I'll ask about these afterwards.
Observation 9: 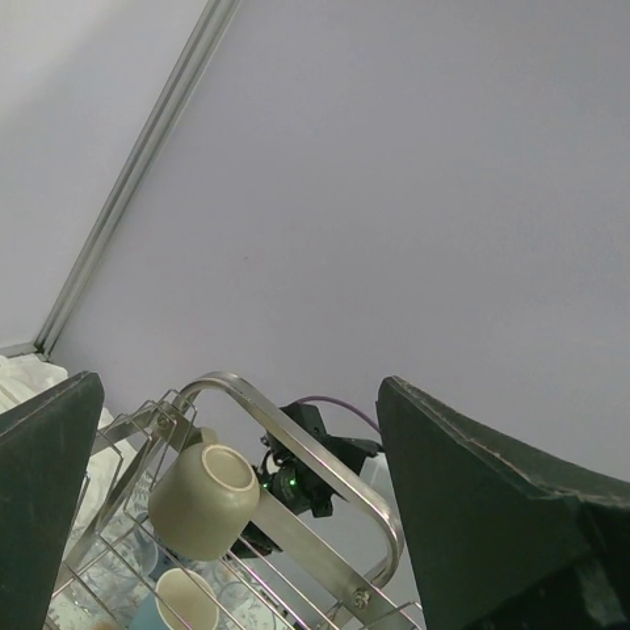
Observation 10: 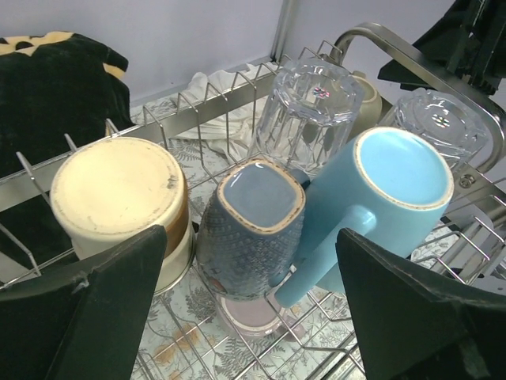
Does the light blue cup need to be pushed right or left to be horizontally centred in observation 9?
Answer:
Right.
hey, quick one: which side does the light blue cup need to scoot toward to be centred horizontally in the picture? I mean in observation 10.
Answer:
Left.
